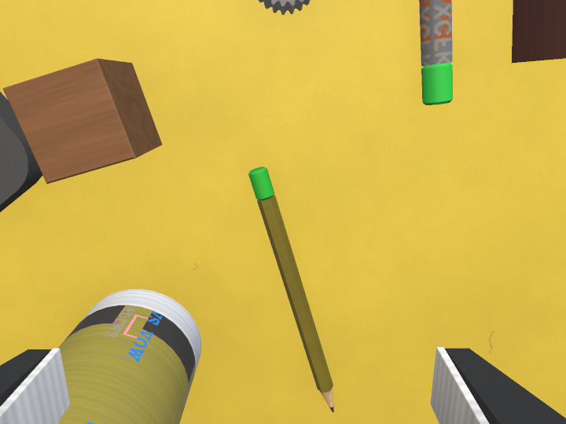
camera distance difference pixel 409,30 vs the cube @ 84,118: 2 cm
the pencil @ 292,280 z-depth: 19 cm
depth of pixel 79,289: 20 cm
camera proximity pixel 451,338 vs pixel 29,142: pixel 29,142
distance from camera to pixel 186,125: 17 cm
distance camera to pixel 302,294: 19 cm
